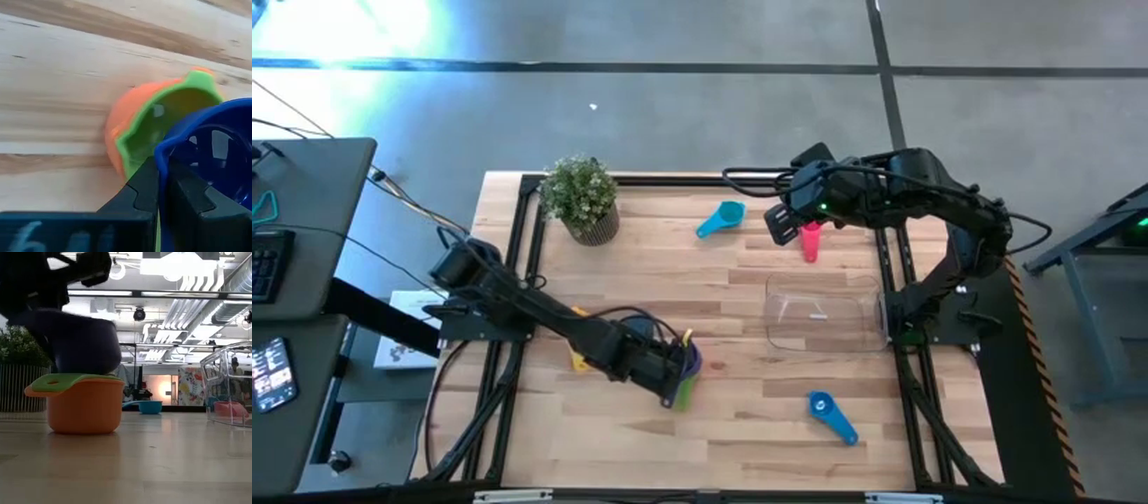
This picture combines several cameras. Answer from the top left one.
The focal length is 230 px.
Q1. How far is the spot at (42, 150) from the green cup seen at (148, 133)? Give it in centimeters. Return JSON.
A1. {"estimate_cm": 8.0}

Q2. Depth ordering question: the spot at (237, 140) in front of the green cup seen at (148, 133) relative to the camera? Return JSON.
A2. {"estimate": true}

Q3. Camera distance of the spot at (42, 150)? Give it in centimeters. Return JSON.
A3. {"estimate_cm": 16.7}

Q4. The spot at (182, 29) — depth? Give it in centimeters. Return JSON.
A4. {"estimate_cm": 18.2}

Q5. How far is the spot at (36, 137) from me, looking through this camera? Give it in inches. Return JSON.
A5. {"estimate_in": 6.5}

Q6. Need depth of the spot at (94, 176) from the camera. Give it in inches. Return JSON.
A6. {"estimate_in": 7.3}

